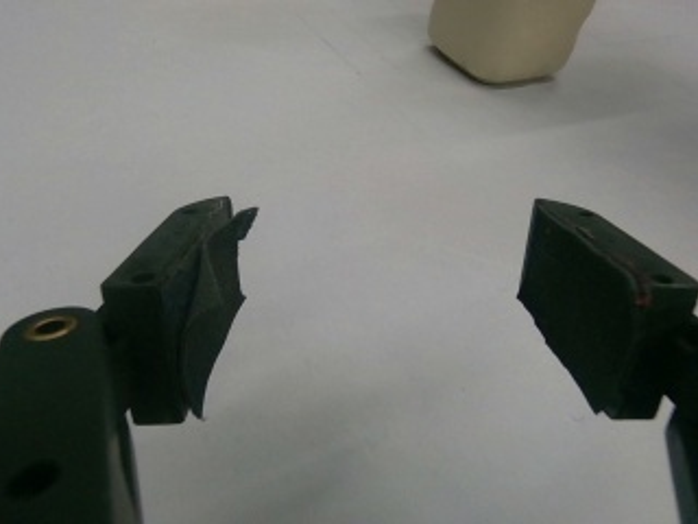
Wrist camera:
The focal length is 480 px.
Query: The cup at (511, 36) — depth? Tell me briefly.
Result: The depth at the cup at (511, 36) is 0.280m.
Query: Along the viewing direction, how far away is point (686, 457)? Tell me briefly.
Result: In camera coordinates, point (686, 457) has a depth of 0.067m.
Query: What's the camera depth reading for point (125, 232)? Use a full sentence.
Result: The distance from the camera to point (125, 232) comes out to 0.185m.
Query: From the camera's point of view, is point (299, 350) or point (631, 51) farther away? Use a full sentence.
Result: Between point (631, 51) and point (299, 350), the greater distance from the camera belongs to point (631, 51).
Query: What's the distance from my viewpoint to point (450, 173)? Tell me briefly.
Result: In this image, the depth of point (450, 173) is roughly 0.238m.
